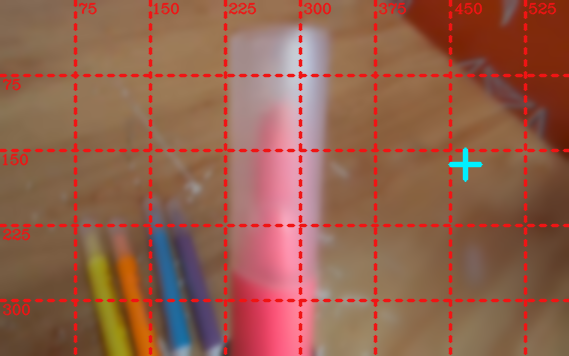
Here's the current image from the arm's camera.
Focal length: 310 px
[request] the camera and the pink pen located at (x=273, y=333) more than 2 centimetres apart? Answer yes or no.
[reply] yes
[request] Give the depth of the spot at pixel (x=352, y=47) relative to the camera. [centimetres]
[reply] I'd estimate 54.2 centimetres.
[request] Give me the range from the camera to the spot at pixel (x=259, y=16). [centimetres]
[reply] Approximately 51.9 centimetres.
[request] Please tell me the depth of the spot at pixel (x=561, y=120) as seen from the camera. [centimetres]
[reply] 58.5 centimetres.
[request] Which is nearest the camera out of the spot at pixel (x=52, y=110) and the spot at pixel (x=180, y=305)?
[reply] The spot at pixel (x=180, y=305) is closer.
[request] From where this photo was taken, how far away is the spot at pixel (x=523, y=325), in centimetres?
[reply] The depth is 34.0 centimetres.
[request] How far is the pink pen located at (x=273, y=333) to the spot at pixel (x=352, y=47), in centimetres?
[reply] About 55.4 centimetres.
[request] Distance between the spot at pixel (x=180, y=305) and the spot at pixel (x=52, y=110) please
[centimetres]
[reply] Roughly 24.5 centimetres.
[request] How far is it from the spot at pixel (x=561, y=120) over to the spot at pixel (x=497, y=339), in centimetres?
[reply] The distance is about 45.0 centimetres.
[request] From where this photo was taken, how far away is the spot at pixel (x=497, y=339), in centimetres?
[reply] Maybe 32.4 centimetres.
